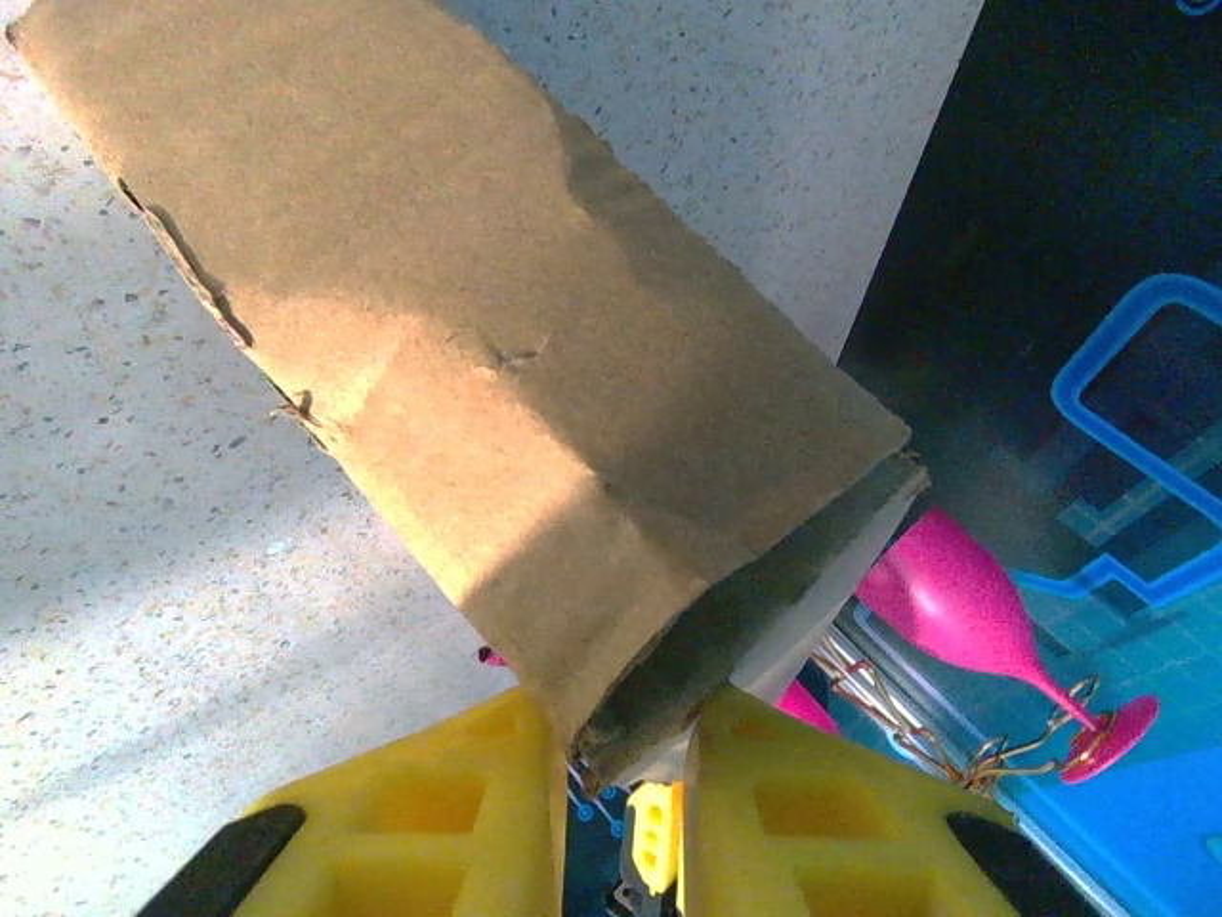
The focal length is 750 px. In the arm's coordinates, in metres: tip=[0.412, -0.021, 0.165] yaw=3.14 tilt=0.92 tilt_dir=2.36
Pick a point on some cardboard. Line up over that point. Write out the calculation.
Cardboard: at (587, 425)
Where the gripper would land: (102, 137)
Offset right in the image ≈ 0.014 m
Offset up in the image ≈ 0.034 m (measured parallel to the ground, though from here the point appears below the landing spot)
Image right, in the arm's axes = (cos(yaw), sin(yaw)) = (cos(3.14), sin(3.14)) = (-1.000, 0.002)
Image up, in the arm's axes = (-sin(yaw), cos(yaw)) = (-0.002, -1.000)
Move = offset right × image right + offset up × image up = 0.014 × (-1.000, 0.002) + 0.034 × (-0.002, -1.000) = (-0.014, -0.034) m
Target = tip + move = (0.412, -0.021) + (-0.014, -0.034) = (0.398, -0.055) m
Length of the move = √((-0.014)² + (-0.034)²) = 0.037 m
Already lined up (within 0.02 m)? 0.037 ≥ 0.02, so no
